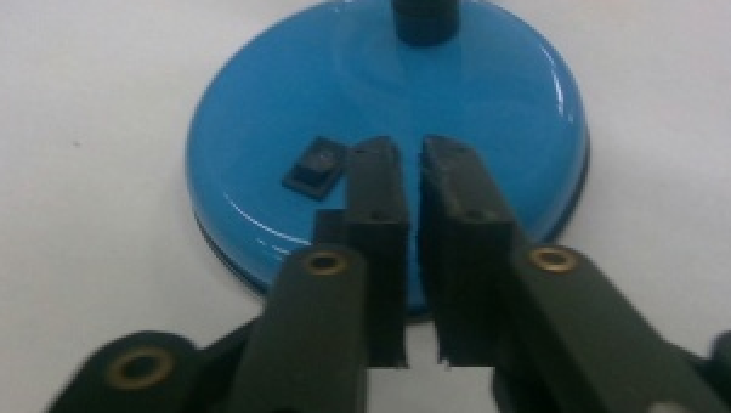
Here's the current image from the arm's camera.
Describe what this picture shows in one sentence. A dark robotic gripper reaches toward a round, glossy blue lid-like object with a dark knob and a small black piece on it, all on a pale surface.
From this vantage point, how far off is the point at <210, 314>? Approximately 6.5 inches.
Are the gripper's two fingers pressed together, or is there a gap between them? There is a narrow gap between the two fingers.
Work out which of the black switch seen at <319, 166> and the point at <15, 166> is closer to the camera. Should be the black switch seen at <319, 166>.
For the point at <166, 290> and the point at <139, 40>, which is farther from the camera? The point at <139, 40>, by depth.
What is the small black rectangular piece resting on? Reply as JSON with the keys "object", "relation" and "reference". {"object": "small black rectangular piece", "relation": "on", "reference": "round blue lid-like object"}
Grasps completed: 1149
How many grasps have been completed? 1149 grasps
